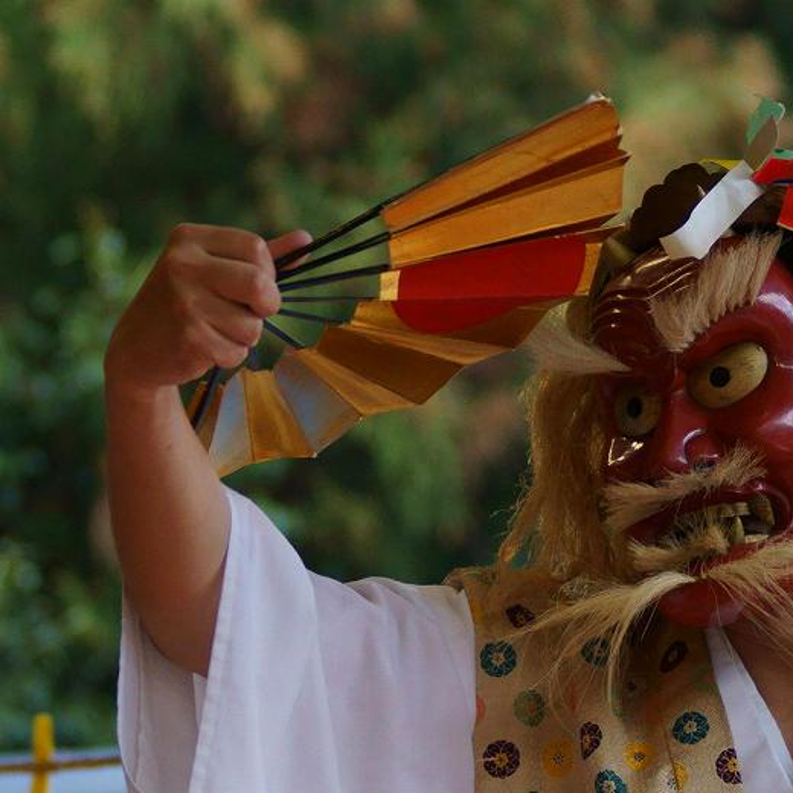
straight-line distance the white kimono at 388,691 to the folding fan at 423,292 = 0.8 feet.
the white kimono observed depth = 4.5 feet.
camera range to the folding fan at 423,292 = 4.3 feet.
